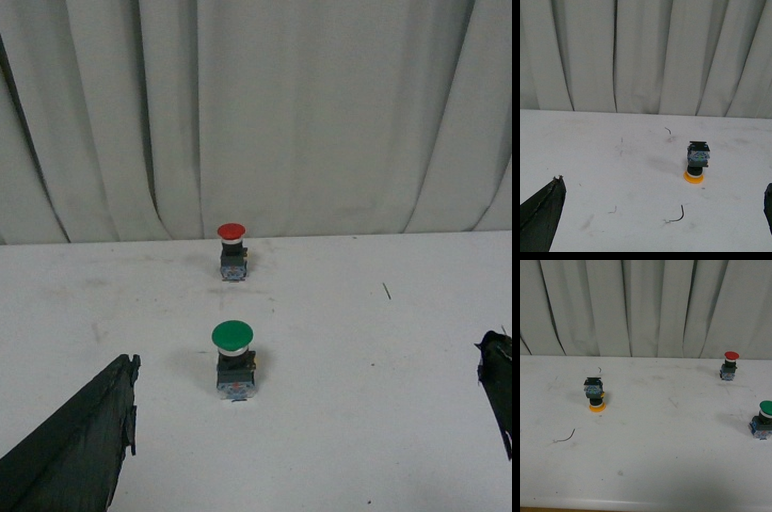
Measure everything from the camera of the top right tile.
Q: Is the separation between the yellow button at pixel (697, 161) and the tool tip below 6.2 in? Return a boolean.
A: False
